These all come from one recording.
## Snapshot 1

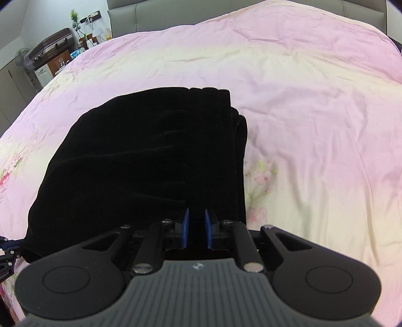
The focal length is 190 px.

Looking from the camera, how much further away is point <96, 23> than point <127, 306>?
112.0cm

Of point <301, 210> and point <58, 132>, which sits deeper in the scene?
point <58, 132>

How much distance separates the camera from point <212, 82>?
35.9cm

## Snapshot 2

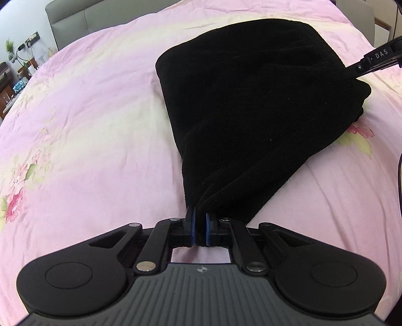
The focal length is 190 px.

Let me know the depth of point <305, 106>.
17.1cm

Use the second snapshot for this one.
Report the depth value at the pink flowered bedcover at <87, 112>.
30.8cm

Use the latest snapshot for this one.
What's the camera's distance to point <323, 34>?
40.4cm

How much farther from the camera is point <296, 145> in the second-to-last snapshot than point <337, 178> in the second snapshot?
6.9cm

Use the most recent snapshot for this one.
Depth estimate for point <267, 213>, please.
15.4cm

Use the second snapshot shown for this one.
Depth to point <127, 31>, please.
59.4cm

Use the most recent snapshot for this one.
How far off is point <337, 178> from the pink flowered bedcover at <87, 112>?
41.6cm

